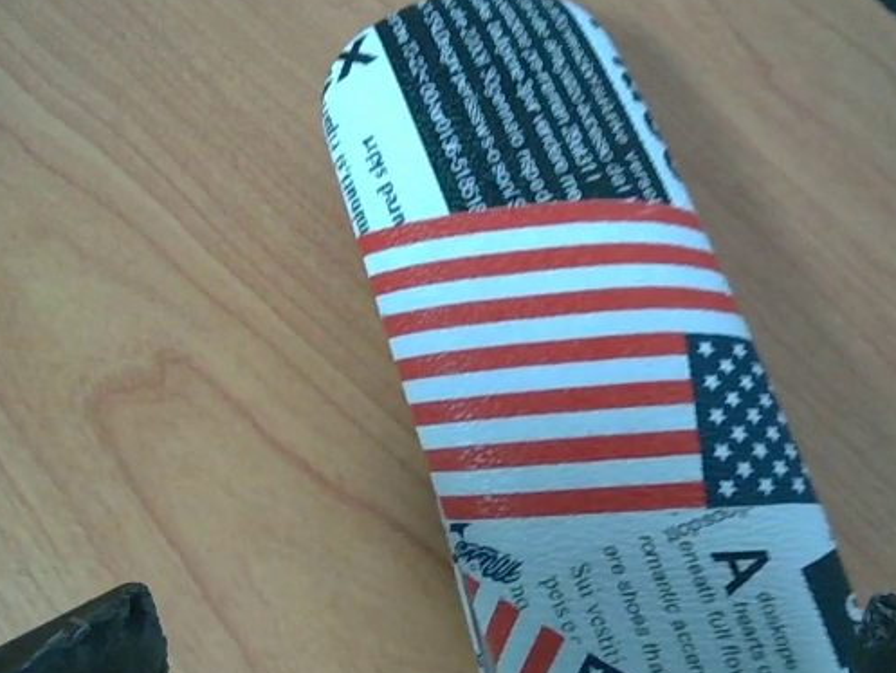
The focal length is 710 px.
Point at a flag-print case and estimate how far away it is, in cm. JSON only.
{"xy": [660, 605], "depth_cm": 10.4}
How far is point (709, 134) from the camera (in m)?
0.168
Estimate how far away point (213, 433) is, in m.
0.147
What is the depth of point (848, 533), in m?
0.145
